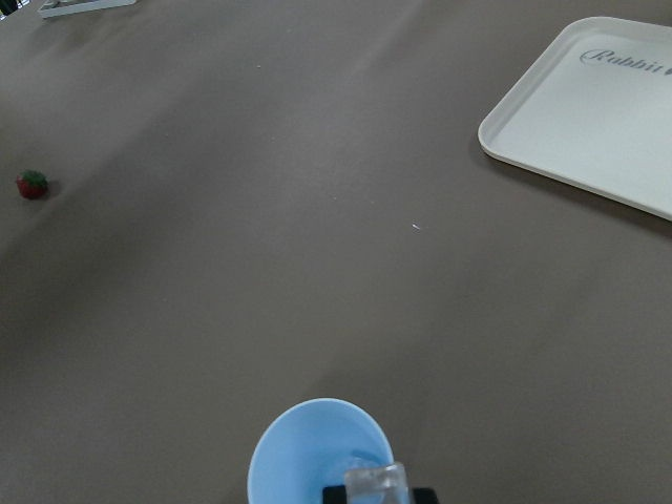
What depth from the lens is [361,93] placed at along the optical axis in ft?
1.80

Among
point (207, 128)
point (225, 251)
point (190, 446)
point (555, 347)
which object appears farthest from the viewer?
point (207, 128)

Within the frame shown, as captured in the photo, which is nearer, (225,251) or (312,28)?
(225,251)

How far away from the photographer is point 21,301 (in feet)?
1.61

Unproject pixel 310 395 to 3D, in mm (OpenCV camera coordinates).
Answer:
(-20, 106, 355)

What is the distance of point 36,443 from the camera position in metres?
0.39

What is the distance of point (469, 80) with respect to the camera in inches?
20.30

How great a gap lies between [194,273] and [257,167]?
0.450ft

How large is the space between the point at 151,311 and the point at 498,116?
1.215 feet

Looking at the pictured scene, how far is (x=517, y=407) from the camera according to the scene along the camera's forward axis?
0.32m

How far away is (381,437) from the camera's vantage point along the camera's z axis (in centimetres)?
24.2

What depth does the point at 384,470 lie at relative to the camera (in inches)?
6.09

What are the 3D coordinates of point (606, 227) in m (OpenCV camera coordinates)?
(0.208, -0.018, 0.374)

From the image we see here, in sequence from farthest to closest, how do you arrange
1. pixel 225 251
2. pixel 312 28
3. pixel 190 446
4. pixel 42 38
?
pixel 42 38
pixel 312 28
pixel 225 251
pixel 190 446

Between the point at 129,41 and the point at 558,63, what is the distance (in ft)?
2.12

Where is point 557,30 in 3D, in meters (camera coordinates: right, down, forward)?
(0.239, -0.239, 0.526)

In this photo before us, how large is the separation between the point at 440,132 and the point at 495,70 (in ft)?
0.34

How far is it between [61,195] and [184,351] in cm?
30.6

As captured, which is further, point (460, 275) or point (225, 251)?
point (225, 251)

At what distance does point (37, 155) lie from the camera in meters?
0.65

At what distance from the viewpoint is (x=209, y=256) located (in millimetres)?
461

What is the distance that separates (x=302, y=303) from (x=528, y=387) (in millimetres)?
182
